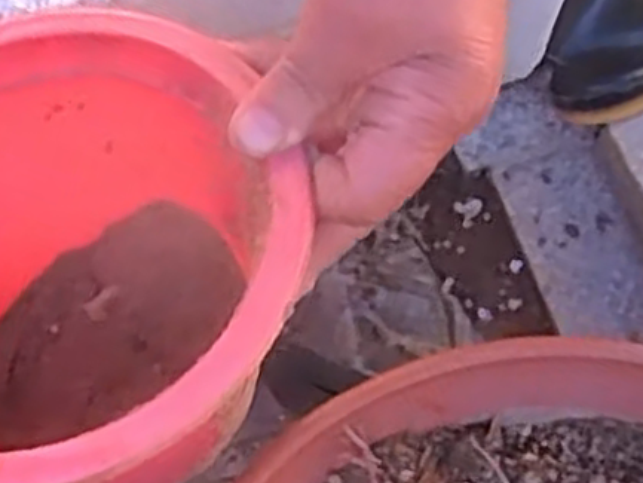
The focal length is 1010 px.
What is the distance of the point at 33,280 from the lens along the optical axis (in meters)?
0.42

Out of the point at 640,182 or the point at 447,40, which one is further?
the point at 640,182

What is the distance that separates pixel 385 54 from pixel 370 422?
6.61 inches

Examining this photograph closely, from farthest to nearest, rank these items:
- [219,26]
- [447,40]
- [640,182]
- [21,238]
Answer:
[640,182], [219,26], [21,238], [447,40]

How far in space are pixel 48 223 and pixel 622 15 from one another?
1.552 feet

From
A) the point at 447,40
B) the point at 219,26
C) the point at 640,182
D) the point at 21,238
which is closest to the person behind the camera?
the point at 447,40

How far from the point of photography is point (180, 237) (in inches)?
15.73

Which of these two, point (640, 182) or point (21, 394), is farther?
point (640, 182)

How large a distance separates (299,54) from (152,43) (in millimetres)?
70

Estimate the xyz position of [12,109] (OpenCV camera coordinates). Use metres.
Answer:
(-0.115, -0.049, 0.375)

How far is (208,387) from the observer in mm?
278

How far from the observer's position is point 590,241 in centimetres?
70.2

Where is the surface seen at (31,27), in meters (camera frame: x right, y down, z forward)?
(-0.102, -0.075, 0.354)

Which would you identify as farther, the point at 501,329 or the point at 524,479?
the point at 501,329

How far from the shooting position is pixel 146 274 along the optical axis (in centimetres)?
40.9

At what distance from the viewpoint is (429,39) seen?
0.29m

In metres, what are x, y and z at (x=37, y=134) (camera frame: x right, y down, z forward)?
(-0.108, -0.041, 0.384)

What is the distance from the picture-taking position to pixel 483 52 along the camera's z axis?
30.2 centimetres

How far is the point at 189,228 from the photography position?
398mm

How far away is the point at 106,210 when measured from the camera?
1.343 feet

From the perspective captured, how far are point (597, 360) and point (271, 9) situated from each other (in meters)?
0.26

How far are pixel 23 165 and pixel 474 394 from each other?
204mm
